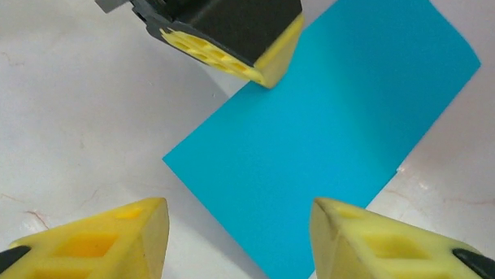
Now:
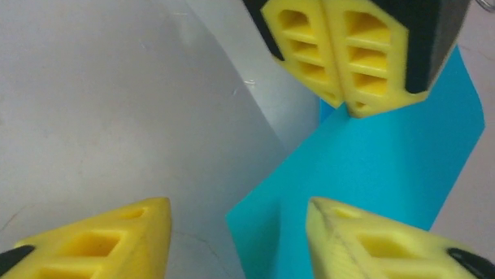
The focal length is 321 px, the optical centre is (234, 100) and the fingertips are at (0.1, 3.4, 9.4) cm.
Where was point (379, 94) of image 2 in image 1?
[250, 72]
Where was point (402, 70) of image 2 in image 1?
[234, 57]
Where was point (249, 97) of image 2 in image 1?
[225, 95]
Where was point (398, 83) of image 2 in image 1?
[244, 64]
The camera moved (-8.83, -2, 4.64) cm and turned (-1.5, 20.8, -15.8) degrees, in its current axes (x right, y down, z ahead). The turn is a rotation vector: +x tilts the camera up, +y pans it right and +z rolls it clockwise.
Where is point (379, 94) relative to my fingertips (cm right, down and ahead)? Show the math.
Match in image 1: (250, 72)
Lens distortion: small
With the camera's turn undone = (250, 72) rotated by (1.5, -20.8, 15.8) degrees = (140, 51)
Parallax in x = 140 - 379 = -239 px
Pixels from centre = 140 - 234 = -94 px
Depth = (focal length * move right - pixels from centre * move ahead) / parallax = (321 * (-8.83) - (-94) * 4.64) / (-239) = (-2834.43 - (-436.16)) / (-239) = -2398.27 / (-239) = 10.0 cm
Right of the camera = (x - centre x) * depth / focal length = (379 - 234) * 10.0 / 321 = 4.5 cm
Down from the camera = (y - centre y) * depth / focal length = (94 - 100) * 10.0 / 321 = -0.2 cm
Offset = (right, down, depth) - fingertips = (4.5, -0.2, 10.0) - (0.1, 3.4, 9.4) = (4.4, -3.6, 0.6) cm
Would closing now pinch that exact spot? no
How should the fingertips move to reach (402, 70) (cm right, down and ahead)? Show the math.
Match in image 1: (234, 57)
Lens distortion: small
With the camera's turn undone = (234, 57) rotated by (1.5, -20.8, 15.8) degrees = (128, 30)
Parallax in x = 128 - 402 = -274 px
Pixels from centre = 128 - 234 = -106 px
Depth = (focal length * move right - pixels from centre * move ahead) / parallax = (321 * (-8.83) - (-106) * 4.64) / (-274) = (-2834.43 - (-491.84)) / (-274) = -2342.59 / (-274) = 8.5 cm
Right of the camera = (x - centre x) * depth / focal length = (402 - 234) * 8.5 / 321 = 4.4 cm
Down from the camera = (y - centre y) * depth / focal length = (70 - 100) * 8.5 / 321 = -0.8 cm
Offset = (right, down, depth) - fingertips = (4.4, -0.8, 8.5) - (0.1, 3.4, 9.4) = (4.3, -4.2, -0.9) cm
Would closing now pinch that exact spot? no
